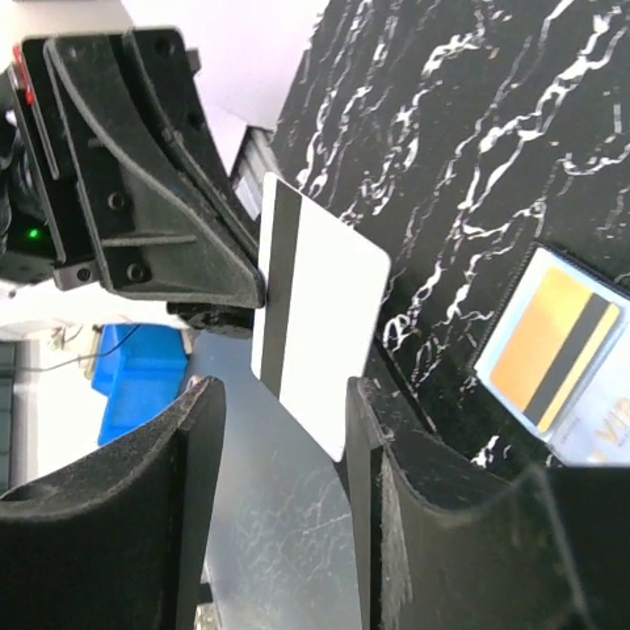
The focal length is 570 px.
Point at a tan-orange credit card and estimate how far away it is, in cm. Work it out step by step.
Pixel: (567, 318)
Edges: (512, 403), (589, 286)
Span in pixels = sqrt((589 - 512)^2 + (403 - 286)^2) = 140 px
Physical span ≈ 8.5 cm
Depth = focal length * physical span / span in pixels = 570 * 8.5 / 140 = 34.6 cm
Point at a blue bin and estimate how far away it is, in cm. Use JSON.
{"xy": [138, 373], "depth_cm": 93.4}
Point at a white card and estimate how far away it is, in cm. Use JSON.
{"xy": [324, 268], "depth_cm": 16.3}
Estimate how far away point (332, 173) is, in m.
0.592
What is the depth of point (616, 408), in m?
0.296
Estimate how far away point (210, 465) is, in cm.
12.8
